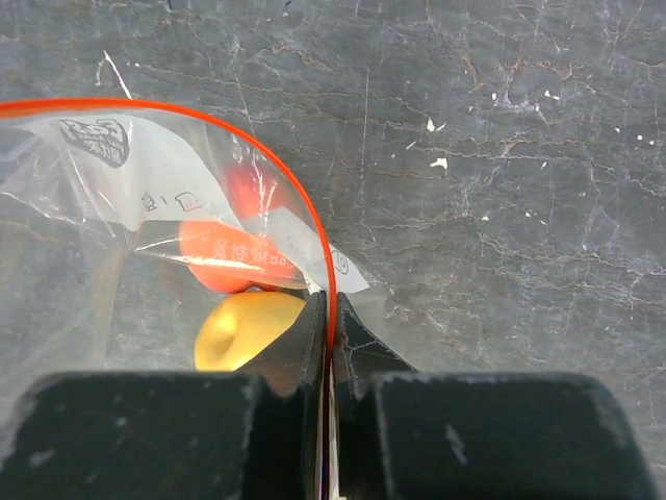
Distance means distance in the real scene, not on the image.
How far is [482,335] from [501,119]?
0.142 meters

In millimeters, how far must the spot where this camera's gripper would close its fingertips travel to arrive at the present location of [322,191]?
143

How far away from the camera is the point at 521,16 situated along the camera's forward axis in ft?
0.807

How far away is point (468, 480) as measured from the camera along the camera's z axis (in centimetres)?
2.9

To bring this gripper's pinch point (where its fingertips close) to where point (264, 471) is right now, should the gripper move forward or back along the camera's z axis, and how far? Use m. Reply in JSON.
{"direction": "back", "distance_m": 0.106}

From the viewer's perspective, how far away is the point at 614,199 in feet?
0.821

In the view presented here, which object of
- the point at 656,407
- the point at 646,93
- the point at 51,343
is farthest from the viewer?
the point at 51,343

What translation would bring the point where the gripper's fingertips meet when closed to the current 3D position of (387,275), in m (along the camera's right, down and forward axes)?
(0.040, 0.000, 0.131)

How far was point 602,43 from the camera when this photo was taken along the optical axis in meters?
0.241

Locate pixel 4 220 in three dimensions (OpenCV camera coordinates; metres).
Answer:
(-0.267, -0.025, 0.328)

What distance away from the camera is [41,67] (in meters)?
0.304

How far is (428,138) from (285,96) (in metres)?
0.100

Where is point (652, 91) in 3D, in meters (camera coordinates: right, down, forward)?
(0.191, -0.095, 0.239)

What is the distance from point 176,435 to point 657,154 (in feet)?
1.004

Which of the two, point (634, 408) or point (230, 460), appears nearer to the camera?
point (230, 460)

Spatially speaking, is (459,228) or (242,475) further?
(459,228)

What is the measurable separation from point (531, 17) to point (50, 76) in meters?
0.340

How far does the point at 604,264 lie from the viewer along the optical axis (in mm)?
256

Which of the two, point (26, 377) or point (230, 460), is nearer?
point (230, 460)

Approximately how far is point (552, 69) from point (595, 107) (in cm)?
3.5

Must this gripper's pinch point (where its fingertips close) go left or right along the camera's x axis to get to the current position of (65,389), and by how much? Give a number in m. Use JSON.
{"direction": "left", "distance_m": 0.021}

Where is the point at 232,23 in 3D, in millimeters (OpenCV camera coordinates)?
(-69, -156, 276)

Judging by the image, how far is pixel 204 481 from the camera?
2.9cm

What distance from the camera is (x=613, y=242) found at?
0.831 feet

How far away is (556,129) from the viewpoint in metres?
0.251

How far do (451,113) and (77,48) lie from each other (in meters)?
0.274

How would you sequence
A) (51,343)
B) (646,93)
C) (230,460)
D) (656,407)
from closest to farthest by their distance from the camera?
(230,460) < (646,93) < (656,407) < (51,343)
